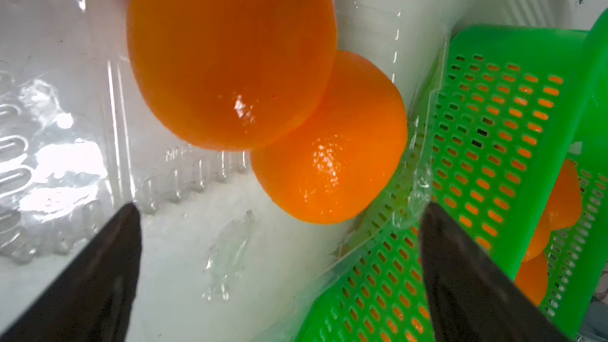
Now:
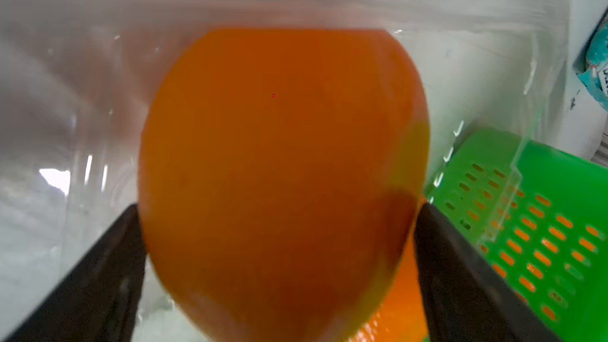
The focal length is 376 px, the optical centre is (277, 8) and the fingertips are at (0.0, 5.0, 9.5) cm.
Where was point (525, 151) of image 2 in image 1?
[501, 34]
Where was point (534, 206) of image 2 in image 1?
[506, 74]
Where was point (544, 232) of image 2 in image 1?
[516, 92]
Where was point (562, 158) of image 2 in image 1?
[532, 31]
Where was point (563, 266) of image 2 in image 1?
[531, 113]
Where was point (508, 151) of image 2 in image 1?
[485, 37]
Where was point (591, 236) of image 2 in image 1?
[553, 83]
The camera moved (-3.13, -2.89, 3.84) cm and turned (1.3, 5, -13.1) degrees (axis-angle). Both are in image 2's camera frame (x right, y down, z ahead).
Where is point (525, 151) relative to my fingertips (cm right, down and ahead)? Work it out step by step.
Same point in image 1: (501, 34)
Lens distortion: small
Without the rotation = (501, 34) rotated by (-1.3, -5, 13.1) degrees = (448, 86)
Disparity in x = 448 - 525 = -77 px
Pixels from centre = 448 - 277 = 171 px
Depth = (focal length * move right - pixels from centre * move ahead) / disparity = (376 * (-3.13) - 171 * 3.84) / (-77) = (-1176.88 - 656.64) / (-77) = -1833.52 / (-77) = 23.8 cm
Right of the camera: about 15.7 cm
Down from the camera: about 8.6 cm
Offset = (right, down, depth) - fingertips = (15.7, 8.6, 23.8) - (0.0, 5.0, 9.5) = (15.7, 3.6, 14.3) cm
If I closed now, would that point be between the fingertips? no
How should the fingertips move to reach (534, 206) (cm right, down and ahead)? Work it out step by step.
Same point in image 1: (506, 74)
Lens distortion: small
Without the rotation = (506, 74) rotated by (-1.3, -5, 13.1) degrees = (444, 124)
Disparity in x = 444 - 534 = -90 px
Pixels from centre = 444 - 277 = 167 px
Depth = (focal length * move right - pixels from centre * move ahead) / disparity = (376 * (-3.13) - 167 * 3.84) / (-90) = (-1176.88 - 641.28) / (-90) = -1818.16 / (-90) = 20.2 cm
Right of the camera: about 13.8 cm
Down from the camera: about 10.0 cm
Offset = (right, down, depth) - fingertips = (13.8, 10.0, 20.2) - (0.0, 5.0, 9.5) = (13.8, 5.0, 10.7) cm
If I closed now, would that point be between the fingertips? no
